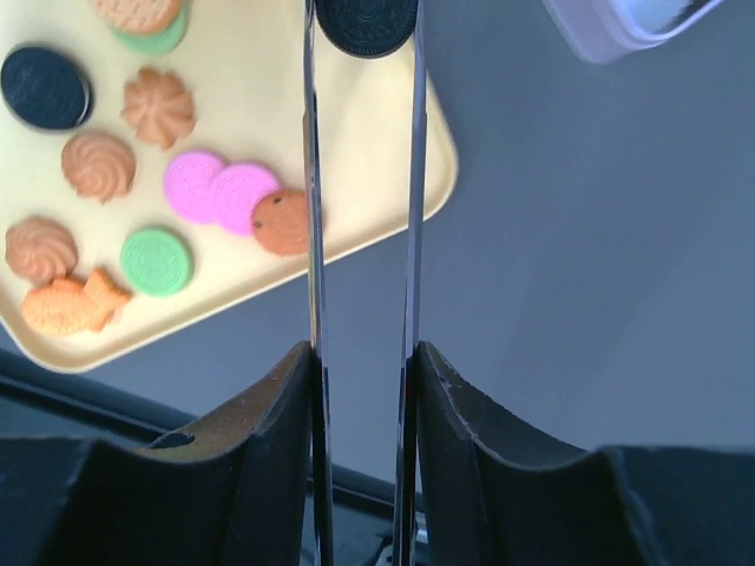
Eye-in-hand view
To slide the black cookie at (45, 89) toward the centre of the photo, which side of it should I push, left or right?
left
Sorting by position in the frame with the highest in the image listed first, which of the orange cookie at (66, 307) or the round tan cookie at (132, 17) comes first?
the round tan cookie
Pushing the black cookie at (45, 89) from its left side in the image, would it travel toward the middle or the edge of the photo?
the middle
Suppose the orange cookie at (66, 307) were carried across to the other side of the gripper. Would the gripper then be to the right of it, as the camera sees it?
no
